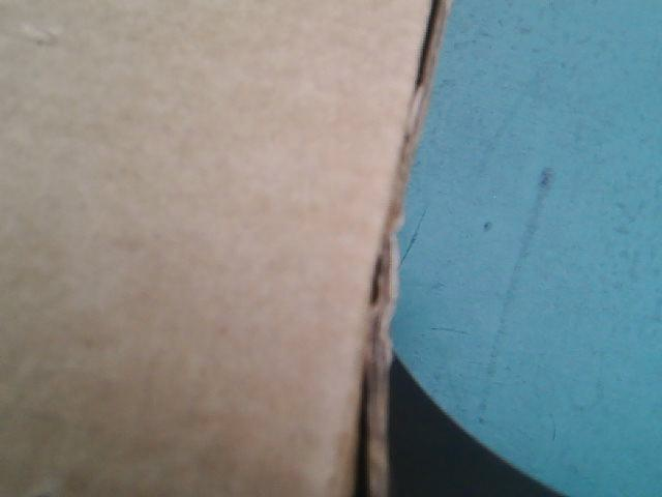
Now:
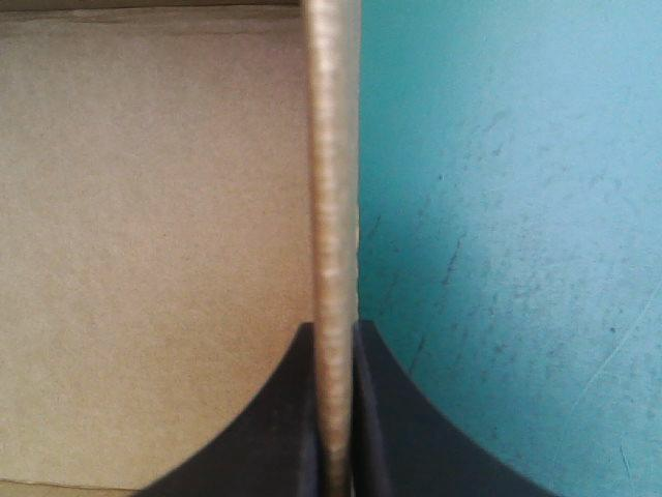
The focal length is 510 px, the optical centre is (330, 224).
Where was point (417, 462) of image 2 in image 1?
on the gripper
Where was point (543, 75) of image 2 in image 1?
out of view
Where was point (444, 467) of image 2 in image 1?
on the gripper
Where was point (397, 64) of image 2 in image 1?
out of view
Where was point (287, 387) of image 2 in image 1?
on the gripper
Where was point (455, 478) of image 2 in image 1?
on the gripper
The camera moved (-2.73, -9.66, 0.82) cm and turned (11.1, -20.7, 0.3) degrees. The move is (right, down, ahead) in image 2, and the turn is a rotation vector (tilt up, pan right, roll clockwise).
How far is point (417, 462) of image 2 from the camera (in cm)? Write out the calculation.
Same point in image 1: it moves with the camera, so can't triangulate
Estimated depth ≈ 6.7 cm
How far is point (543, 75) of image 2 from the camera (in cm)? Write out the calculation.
Same point in image 1: out of view, so can't triangulate
Estimated depth ≈ 28.3 cm
